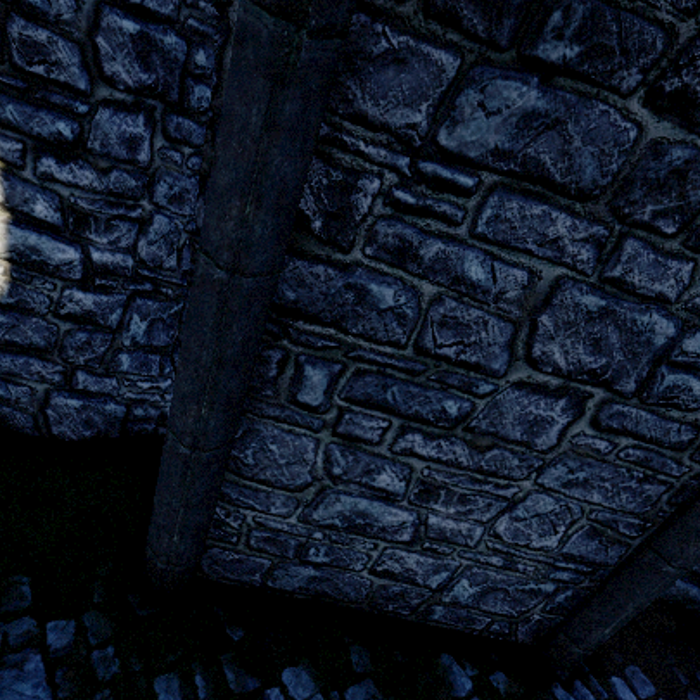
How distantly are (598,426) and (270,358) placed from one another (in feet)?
7.73

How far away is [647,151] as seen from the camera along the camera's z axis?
9.71ft

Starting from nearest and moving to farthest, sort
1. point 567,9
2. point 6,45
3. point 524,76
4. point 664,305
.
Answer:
point 567,9, point 524,76, point 664,305, point 6,45

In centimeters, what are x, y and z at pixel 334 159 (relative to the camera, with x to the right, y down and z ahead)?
(-8, -95, 302)

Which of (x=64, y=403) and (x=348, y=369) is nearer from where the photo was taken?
(x=348, y=369)

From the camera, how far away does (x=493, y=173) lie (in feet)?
10.0

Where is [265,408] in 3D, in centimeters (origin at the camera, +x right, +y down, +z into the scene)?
(-59, 43, 384)

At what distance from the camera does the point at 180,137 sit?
5086 millimetres

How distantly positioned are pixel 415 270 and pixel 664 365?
1794mm

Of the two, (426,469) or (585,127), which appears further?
(426,469)

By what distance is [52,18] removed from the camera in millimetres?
4309

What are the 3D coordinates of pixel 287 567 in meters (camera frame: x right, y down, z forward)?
(-0.56, 1.98, 4.74)

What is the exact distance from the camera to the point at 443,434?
396cm

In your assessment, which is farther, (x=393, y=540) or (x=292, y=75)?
(x=393, y=540)

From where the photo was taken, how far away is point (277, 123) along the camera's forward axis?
2718mm

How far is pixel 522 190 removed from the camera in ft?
10.2

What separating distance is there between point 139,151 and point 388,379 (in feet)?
9.99

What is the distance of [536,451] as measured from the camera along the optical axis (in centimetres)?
404

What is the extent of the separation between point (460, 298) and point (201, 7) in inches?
129

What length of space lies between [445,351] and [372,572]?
92.7 inches

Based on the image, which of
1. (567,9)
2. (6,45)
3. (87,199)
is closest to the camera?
(567,9)

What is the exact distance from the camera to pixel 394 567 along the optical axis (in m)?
4.74

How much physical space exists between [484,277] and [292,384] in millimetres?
1400
